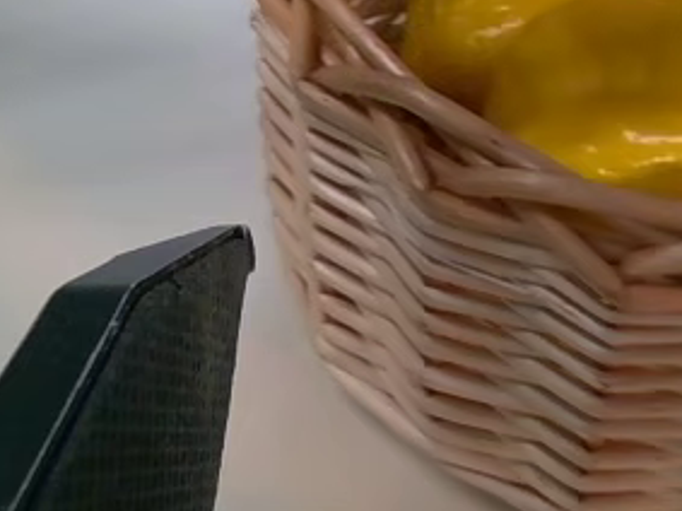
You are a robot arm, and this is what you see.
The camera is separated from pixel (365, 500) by 20.8 cm.
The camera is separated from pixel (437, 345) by 17.9 cm.
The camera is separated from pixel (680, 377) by 15.3 cm.
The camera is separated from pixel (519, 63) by 22.1 cm.
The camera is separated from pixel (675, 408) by 15.8 cm.
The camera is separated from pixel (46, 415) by 6.7 cm.
